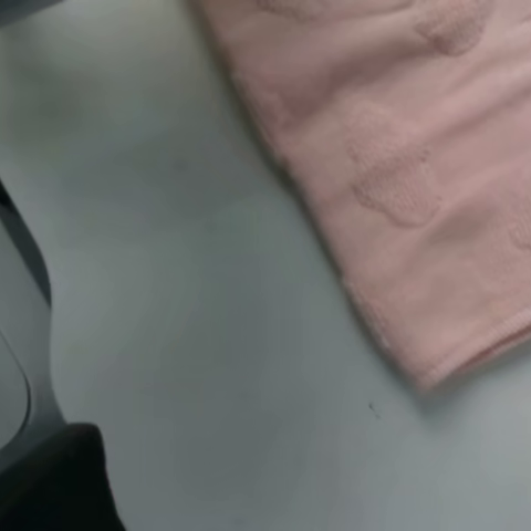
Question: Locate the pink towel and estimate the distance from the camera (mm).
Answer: (x=456, y=145), 248 millimeters

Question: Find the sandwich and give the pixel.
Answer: not visible

